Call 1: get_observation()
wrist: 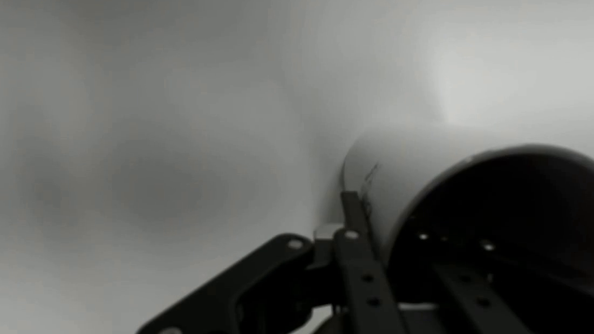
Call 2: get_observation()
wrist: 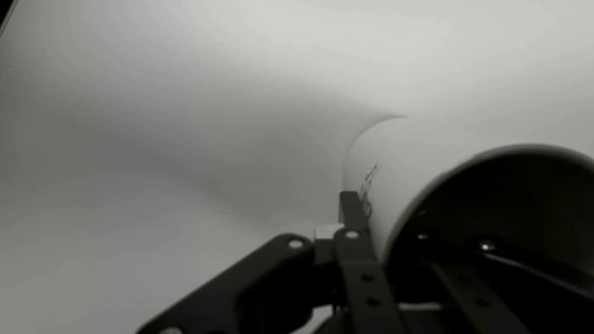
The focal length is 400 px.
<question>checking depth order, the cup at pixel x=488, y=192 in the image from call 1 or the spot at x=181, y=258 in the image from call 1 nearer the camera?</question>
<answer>cup at pixel x=488, y=192 in the image from call 1</answer>
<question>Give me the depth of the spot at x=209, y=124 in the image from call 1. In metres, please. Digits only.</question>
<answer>0.230</answer>
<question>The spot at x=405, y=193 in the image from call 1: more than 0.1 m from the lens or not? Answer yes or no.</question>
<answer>yes</answer>
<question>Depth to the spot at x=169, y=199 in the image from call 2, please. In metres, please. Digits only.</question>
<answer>0.235</answer>
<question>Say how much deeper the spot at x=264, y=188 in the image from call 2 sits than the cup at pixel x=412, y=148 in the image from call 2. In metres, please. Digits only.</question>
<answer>0.084</answer>
